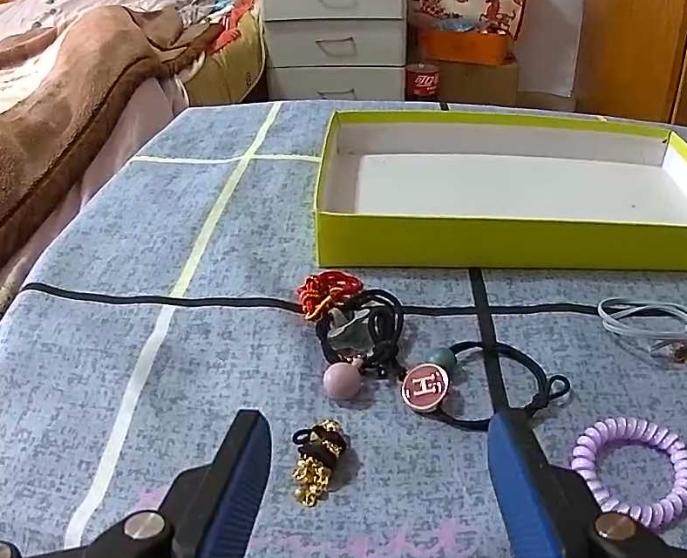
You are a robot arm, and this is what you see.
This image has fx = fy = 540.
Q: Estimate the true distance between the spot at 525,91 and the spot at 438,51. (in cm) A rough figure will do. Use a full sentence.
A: Going straight from the spot at 525,91 to the spot at 438,51 covers 45cm.
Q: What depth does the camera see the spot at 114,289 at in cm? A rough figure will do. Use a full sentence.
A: The camera sees the spot at 114,289 at a depth of 28cm.
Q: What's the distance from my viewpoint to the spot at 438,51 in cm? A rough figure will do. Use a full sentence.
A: The estimated depth of the spot at 438,51 from the camera is 153cm.
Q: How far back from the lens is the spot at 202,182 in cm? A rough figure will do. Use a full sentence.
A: From where the picture was taken, the spot at 202,182 is about 37cm away.
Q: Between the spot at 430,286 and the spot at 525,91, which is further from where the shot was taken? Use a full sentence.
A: In terms of distance to the camera, between the spot at 525,91 and the spot at 430,286 the larger belongs to the spot at 525,91.
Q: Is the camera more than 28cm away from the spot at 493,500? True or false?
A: false
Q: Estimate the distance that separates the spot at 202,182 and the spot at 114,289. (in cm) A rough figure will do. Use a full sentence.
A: The real-world distance between the spot at 202,182 and the spot at 114,289 is approximately 12cm.
